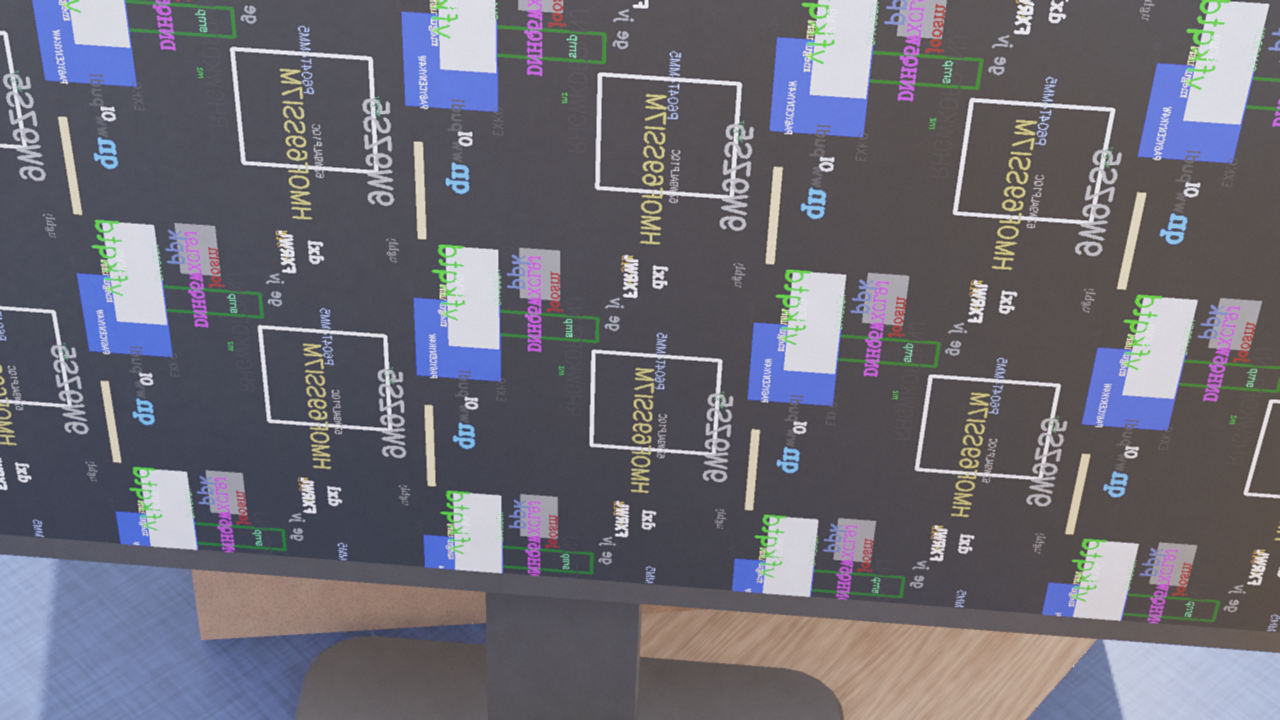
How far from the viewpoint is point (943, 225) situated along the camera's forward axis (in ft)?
2.379

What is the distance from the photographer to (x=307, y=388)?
79.0 centimetres

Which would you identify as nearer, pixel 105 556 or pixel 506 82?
pixel 506 82

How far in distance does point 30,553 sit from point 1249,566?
16.57 inches

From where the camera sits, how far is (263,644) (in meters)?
1.010

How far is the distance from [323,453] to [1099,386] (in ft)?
0.838

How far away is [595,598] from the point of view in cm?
84.7

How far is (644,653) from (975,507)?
0.812 ft

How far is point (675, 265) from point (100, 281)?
0.183 meters

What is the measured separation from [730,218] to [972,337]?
0.287 feet

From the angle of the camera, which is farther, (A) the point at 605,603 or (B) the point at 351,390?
(A) the point at 605,603

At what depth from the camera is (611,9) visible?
0.683 m

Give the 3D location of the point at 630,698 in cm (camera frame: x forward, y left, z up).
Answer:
(89.6, 0.4, -12.5)

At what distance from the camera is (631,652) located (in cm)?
87.9

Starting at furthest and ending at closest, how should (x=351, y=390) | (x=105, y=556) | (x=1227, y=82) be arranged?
(x=105, y=556) > (x=351, y=390) > (x=1227, y=82)

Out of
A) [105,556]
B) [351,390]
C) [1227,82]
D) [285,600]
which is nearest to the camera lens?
[1227,82]

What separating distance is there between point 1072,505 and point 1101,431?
3.4 centimetres

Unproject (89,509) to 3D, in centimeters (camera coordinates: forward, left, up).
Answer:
(83.6, 19.0, -5.2)

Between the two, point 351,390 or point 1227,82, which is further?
point 351,390

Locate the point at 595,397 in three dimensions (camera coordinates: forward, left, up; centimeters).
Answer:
(78.3, 1.4, -1.2)

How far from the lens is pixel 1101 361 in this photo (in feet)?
2.480

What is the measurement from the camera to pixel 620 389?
0.779m

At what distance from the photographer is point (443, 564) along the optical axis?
841 mm
